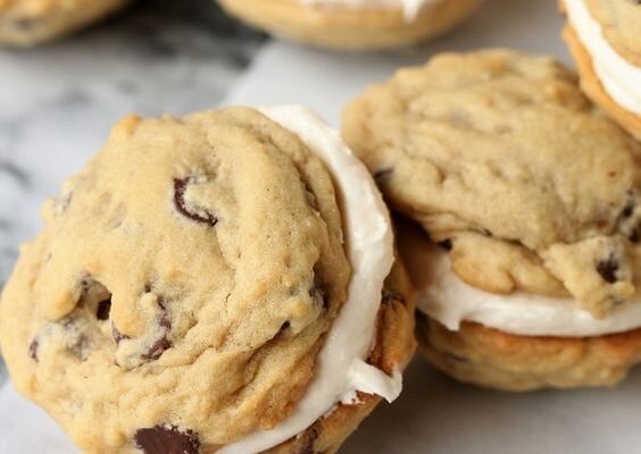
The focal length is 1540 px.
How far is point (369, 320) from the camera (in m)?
0.252
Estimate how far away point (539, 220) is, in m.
0.263
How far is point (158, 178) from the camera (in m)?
0.256
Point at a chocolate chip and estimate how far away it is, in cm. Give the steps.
Position in the image: (185, 209)
Opposite edges: (174, 178), (211, 226)
Span in the image = √((211 - 174)² + (226 - 178)²) = 61 px
Physical span ≈ 1.0 cm
Depth = focal length × physical span / span in the image = 1540 × 1.0 / 61 = 25.2 cm
